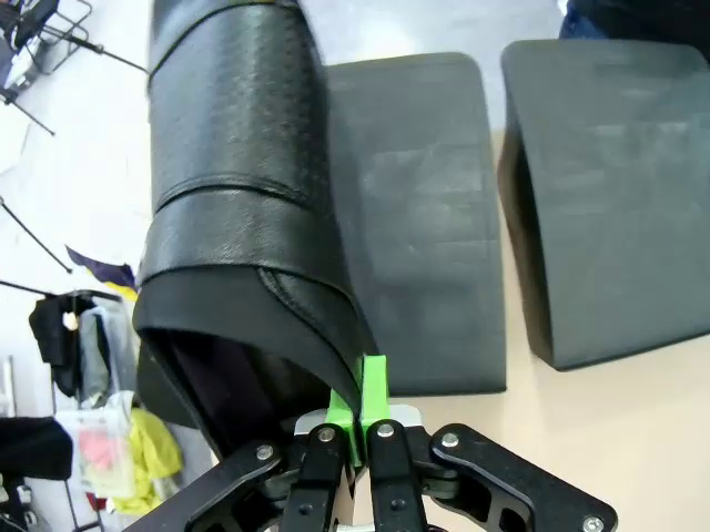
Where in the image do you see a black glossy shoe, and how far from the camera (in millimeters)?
[240,190], 119 millimeters

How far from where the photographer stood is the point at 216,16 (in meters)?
0.132

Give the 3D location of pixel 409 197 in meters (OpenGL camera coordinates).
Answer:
(0.038, 0.052, -0.274)

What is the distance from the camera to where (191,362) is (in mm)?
133

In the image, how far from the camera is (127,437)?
3.943 feet

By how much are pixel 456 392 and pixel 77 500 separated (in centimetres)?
201.7

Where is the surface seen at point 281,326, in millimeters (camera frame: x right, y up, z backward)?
(-21, -15, -111)

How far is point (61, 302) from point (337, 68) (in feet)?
5.399

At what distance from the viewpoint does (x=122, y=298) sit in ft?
4.923

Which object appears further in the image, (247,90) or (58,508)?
(58,508)

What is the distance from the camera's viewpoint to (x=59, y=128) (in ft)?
5.963

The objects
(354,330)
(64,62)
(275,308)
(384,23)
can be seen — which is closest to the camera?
(275,308)

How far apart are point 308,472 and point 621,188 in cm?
28.4

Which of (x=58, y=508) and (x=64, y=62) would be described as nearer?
(x=58, y=508)

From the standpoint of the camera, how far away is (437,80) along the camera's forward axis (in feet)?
0.882

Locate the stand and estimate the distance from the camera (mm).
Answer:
(610,190), 252 mm

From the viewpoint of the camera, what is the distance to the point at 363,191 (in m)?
0.279

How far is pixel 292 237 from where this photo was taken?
12.0cm

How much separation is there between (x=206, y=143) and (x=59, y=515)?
2.336 meters
